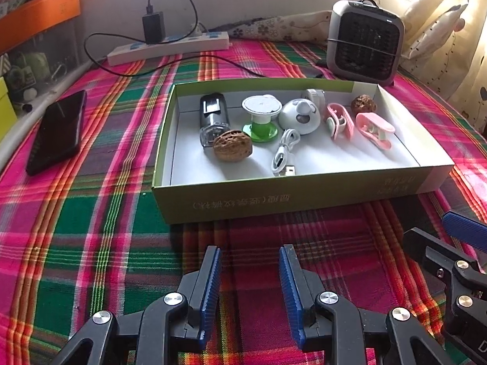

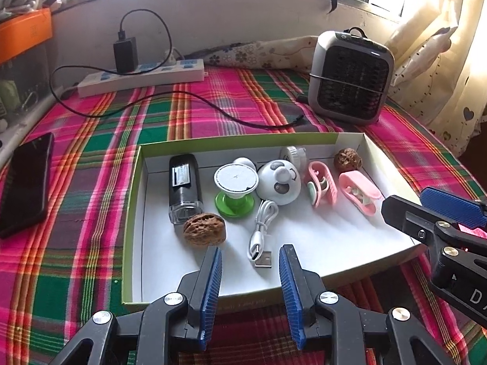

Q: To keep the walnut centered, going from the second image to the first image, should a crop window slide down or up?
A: up
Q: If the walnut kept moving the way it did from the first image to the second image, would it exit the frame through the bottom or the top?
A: the bottom
